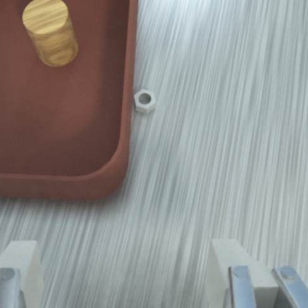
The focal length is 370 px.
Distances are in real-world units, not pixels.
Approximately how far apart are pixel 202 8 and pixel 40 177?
0.173m

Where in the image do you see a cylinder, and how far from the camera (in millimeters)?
(50, 31), 215 millimeters

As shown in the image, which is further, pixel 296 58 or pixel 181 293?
pixel 296 58

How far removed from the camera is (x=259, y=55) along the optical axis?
256mm

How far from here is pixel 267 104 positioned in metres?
0.244

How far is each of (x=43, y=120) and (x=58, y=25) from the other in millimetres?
60

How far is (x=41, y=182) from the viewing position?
0.182 meters

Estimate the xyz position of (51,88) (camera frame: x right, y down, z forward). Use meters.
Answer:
(-0.069, -0.044, 0.242)

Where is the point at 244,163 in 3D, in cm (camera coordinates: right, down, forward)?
(5.4, 0.6, 23.0)

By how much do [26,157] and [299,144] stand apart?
6.65 inches

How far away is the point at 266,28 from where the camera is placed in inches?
10.40

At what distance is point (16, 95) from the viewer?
0.240 meters

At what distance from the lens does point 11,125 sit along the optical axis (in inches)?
9.16

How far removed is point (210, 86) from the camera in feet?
0.813

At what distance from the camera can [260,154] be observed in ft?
0.763

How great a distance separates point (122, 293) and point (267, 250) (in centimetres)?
8.4

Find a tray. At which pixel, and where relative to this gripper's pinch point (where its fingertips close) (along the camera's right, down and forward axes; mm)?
(9, 102), offset (-85, -76, 99)
